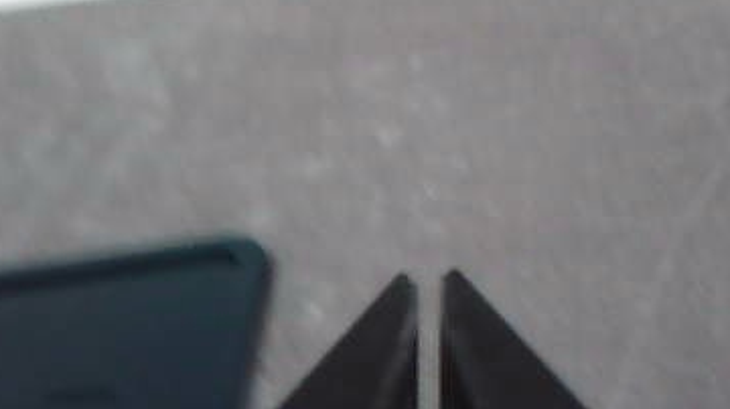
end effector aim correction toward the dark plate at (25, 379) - Left 6.4 in, down 7.0 in.
